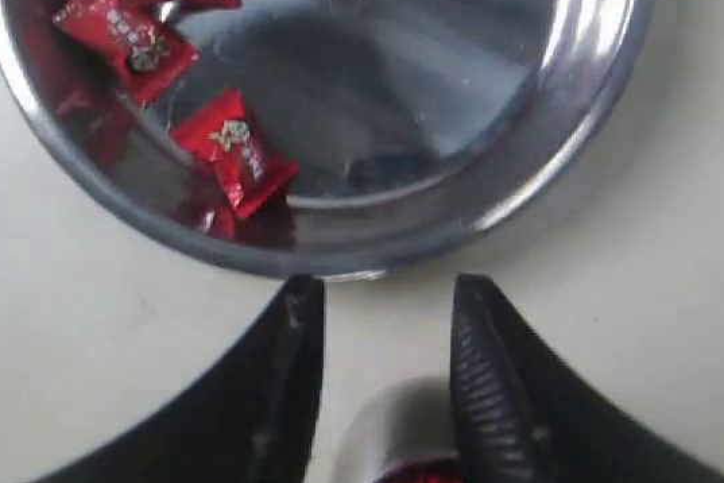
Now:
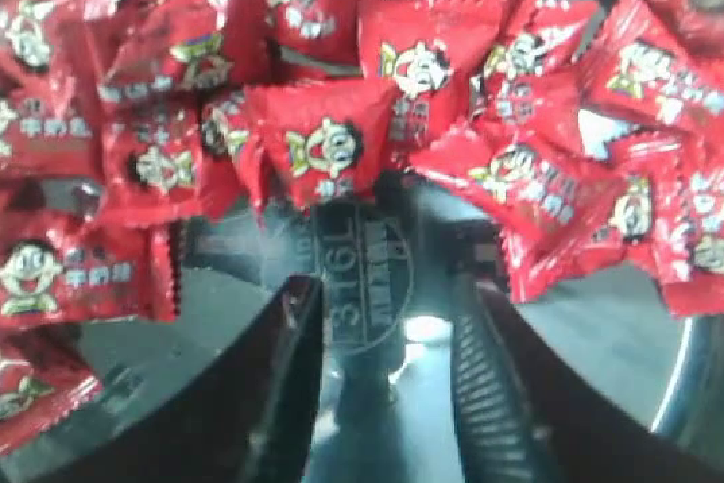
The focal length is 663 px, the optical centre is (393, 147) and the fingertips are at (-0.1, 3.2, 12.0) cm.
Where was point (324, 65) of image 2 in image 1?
out of view
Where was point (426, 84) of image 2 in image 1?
out of view
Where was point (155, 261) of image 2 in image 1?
out of view
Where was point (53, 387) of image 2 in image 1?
[170, 51]
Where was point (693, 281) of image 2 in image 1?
out of view
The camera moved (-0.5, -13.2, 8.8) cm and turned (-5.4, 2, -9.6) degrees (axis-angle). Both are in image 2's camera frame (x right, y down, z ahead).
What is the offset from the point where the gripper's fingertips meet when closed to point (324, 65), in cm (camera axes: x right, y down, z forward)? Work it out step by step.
Same point in image 1: out of view, so can't triangulate
Depth ≈ 15.4 cm
Right of the camera = (x - centre x) × depth / focal length = (324 - 393) × 15.4 / 663 = -1.6 cm
Down from the camera = (y - centre y) × depth / focal length = (65 - 147) × 15.4 / 663 = -1.9 cm
Offset = (right, down, depth) - fingertips = (-1.6, -1.9, 15.4) - (-0.1, 3.2, 12.0) = (-1.5, -5.1, 3.4) cm
Would closing now pinch that exact spot? no
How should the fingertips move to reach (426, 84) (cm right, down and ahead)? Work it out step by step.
Same point in image 1: out of view, so can't triangulate
Depth ≈ 14.7 cm
Right of the camera = (x - centre x) × depth / focal length = (426 - 393) × 14.7 / 663 = 0.7 cm
Down from the camera = (y - centre y) × depth / focal length = (84 - 147) × 14.7 / 663 = -1.4 cm
Offset = (right, down, depth) - fingertips = (0.7, -1.4, 14.7) - (-0.1, 3.2, 12.0) = (0.8, -4.6, 2.7) cm
Would closing now pinch that exact spot? no
